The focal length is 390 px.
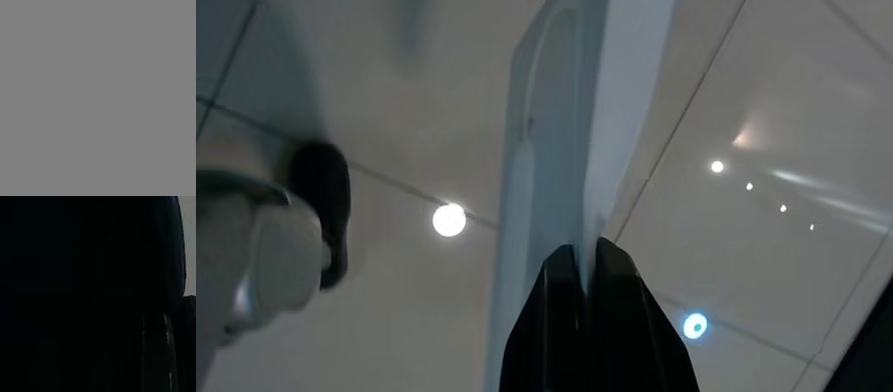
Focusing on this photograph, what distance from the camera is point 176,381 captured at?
74 millimetres

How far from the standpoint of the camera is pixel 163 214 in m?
0.084

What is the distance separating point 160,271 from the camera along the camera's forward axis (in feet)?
0.293

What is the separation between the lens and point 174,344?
85mm

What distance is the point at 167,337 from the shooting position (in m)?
0.083
